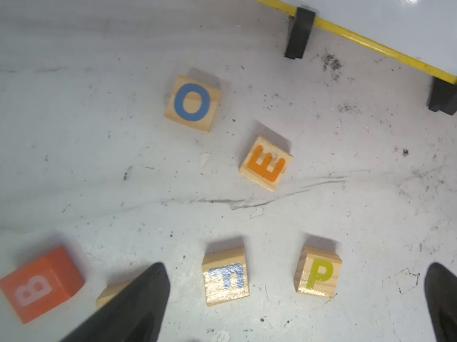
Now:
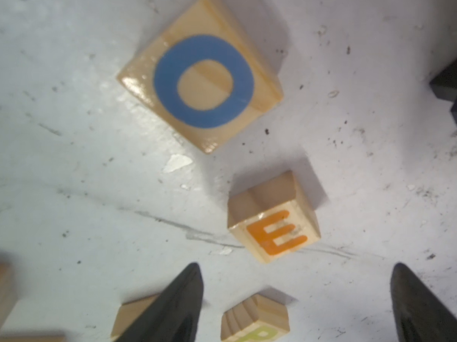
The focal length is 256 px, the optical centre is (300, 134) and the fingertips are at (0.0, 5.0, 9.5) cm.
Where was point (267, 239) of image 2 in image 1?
[263, 170]
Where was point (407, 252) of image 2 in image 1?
[381, 157]
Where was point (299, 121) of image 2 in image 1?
[244, 107]
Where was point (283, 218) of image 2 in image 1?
[262, 151]
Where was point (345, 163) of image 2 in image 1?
[282, 115]
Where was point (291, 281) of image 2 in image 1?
[319, 222]
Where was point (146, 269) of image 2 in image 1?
[220, 246]
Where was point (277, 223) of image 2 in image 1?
[261, 155]
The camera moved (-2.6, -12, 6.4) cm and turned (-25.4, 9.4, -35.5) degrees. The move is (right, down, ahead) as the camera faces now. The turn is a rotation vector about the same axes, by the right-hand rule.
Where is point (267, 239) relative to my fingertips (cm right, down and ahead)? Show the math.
Match in image 1: (263, 170)
Lens distortion: small
Without the rotation = (263, 170) rotated by (25.4, -9.4, 35.5) degrees = (238, 14)
Shift in y = 14 − 239 = -225 px
Pixels from centre = 14 − 134 = -120 px
Depth = (focal length × move down − pixels from centre × move ahead) ÷ shift = (256 × (-12) − (-120) × 6.4) ÷ (-225) = (-3072 − (-768)) ÷ (-225) = -2304 ÷ (-225) = 10.2 cm
Right of the camera ≈ -1.3 cm
Down from the camera ≈ 3.9 cm
Offset = (right, down, depth) − fingertips = (-1.3, 3.9, 10.2) − (0.0, 5.0, 9.5) = (-1.3, -1.1, 0.7) cm
Between the fingers? maybe
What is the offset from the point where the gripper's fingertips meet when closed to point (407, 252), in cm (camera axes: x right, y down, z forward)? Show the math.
Match in image 1: (381, 157)
Lens distortion: small
Without the rotation = (381, 157) rotated by (25.4, -9.4, 35.5) degrees = (346, 79)
Shift in y = 79 − 252 = -173 px
Pixels from centre = 79 − 134 = -55 px
Depth = (focal length × move down − pixels from centre × move ahead) ÷ shift = (256 × (-12) − (-55) × 6.4) ÷ (-173) = (-3072 − (-352)) ÷ (-173) = -2720 ÷ (-173) = 15.7 cm
Right of the camera ≈ 6.6 cm
Down from the camera ≈ 6.8 cm
Offset = (right, down, depth) − fingertips = (6.6, 6.8, 15.7) − (0.0, 5.0, 9.5) = (6.6, 1.8, 6.2) cm
Between the fingers? no
